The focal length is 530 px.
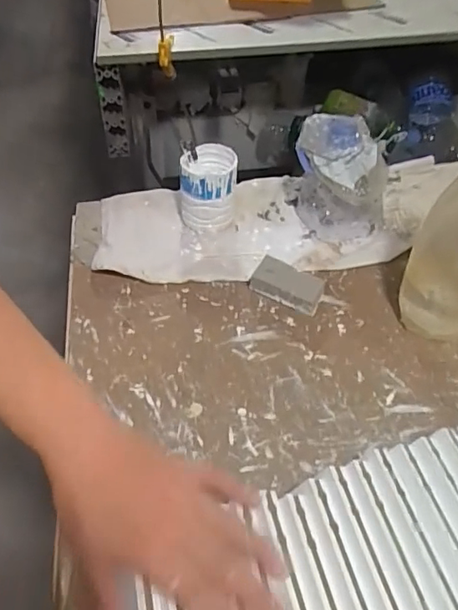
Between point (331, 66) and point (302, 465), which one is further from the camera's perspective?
point (331, 66)

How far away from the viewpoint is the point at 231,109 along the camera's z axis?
1.529 m

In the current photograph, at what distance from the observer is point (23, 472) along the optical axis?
140.1cm

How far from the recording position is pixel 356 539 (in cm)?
38.1

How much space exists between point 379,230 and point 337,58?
37.65 inches

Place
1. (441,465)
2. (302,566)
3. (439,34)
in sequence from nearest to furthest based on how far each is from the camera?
1. (302,566)
2. (441,465)
3. (439,34)

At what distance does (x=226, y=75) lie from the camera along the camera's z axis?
114.1cm

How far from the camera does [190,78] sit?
4.845ft

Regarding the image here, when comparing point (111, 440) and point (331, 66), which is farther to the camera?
point (331, 66)

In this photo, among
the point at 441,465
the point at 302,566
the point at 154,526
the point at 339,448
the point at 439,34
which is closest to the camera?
the point at 154,526

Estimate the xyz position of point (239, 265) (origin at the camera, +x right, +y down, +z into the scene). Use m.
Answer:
(0.011, -0.046, 0.583)

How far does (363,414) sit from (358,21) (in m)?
1.024

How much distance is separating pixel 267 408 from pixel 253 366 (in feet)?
0.141

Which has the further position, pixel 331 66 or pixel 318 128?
pixel 331 66

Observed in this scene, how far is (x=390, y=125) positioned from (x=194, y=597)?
4.223 feet

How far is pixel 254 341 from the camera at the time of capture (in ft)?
1.722

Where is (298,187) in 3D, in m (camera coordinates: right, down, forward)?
(0.091, -0.155, 0.682)

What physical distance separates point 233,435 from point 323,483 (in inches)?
3.57

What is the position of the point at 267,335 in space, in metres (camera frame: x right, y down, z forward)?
(0.037, 0.028, 0.532)

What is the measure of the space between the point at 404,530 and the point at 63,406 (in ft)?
0.799

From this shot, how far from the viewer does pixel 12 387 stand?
0.339 metres

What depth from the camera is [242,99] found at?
147.6 cm

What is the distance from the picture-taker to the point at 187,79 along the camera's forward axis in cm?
148.3
